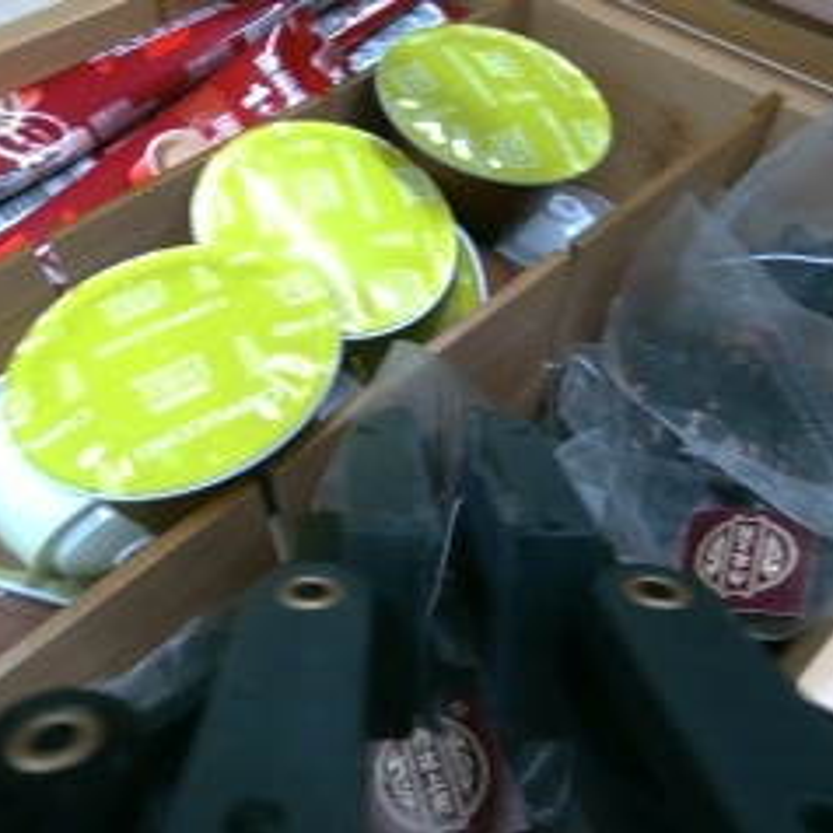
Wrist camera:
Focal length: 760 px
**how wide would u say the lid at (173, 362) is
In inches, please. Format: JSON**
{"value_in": 2}

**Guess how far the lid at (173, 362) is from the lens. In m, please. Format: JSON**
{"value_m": 0.11}

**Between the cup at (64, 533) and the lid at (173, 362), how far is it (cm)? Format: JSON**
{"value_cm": 5}

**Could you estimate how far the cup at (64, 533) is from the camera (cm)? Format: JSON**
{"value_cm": 14}

